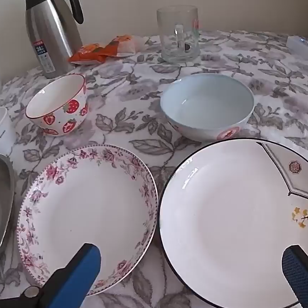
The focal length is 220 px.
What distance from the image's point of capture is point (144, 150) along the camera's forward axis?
0.285 m

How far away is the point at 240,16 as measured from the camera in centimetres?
50.9

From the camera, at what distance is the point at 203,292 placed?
14.7 cm

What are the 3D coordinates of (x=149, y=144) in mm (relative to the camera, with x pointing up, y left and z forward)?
(13, 6, 290)

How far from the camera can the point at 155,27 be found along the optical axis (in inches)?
22.13

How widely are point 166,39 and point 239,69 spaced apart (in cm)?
15.5

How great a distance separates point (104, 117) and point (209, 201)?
0.218m

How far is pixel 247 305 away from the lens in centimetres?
13.4

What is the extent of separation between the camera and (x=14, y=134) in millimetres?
376

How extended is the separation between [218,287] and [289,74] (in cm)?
40.0

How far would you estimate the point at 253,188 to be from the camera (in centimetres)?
22.1

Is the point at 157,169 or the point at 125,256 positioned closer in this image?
the point at 125,256

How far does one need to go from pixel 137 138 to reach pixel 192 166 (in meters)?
0.104

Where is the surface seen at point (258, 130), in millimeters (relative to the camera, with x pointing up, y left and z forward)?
(35, -138, 270)

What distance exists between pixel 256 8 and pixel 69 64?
0.534 meters

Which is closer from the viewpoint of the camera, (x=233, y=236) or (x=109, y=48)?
(x=233, y=236)

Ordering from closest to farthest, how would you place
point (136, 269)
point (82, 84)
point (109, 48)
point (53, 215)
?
1. point (136, 269)
2. point (53, 215)
3. point (82, 84)
4. point (109, 48)

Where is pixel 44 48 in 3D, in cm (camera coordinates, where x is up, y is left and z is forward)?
(26.5, 27.8, 44.9)

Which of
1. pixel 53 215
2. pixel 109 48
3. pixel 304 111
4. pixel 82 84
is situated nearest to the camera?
pixel 53 215

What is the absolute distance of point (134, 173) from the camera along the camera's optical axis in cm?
24.8

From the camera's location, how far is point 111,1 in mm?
504

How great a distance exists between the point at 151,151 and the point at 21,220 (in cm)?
19.0

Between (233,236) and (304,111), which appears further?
(304,111)
